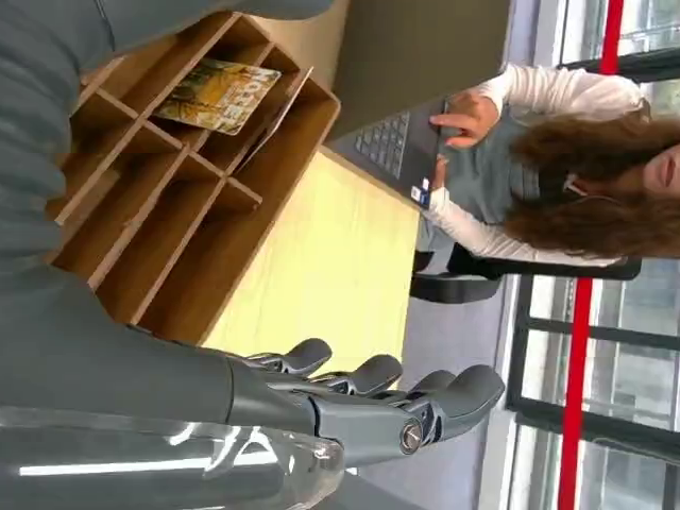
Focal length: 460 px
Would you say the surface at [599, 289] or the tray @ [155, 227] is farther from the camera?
the surface at [599, 289]

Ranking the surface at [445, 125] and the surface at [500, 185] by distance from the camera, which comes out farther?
the surface at [500, 185]

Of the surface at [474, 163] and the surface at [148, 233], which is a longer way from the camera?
the surface at [474, 163]

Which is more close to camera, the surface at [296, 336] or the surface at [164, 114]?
the surface at [164, 114]

